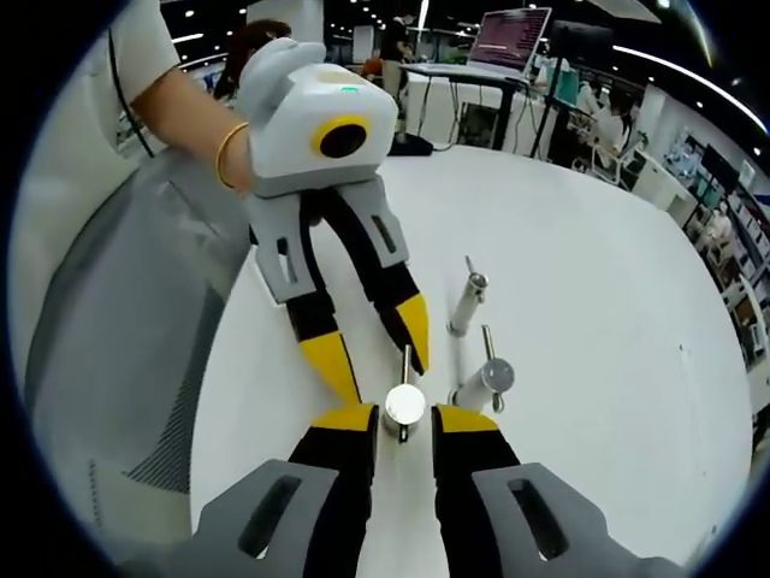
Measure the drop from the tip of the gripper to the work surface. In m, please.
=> 0.045 m
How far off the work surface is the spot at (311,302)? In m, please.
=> 0.080 m
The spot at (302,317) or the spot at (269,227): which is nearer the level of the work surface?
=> The spot at (302,317)
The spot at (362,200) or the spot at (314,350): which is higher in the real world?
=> The spot at (362,200)
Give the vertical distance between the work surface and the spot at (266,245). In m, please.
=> 0.101 m
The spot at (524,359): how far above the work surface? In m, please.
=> 0.000 m
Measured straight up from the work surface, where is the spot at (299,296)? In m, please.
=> 0.083 m
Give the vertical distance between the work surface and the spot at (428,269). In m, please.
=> 0.000 m
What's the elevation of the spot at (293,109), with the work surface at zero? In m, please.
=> 0.164 m
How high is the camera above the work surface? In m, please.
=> 0.183 m
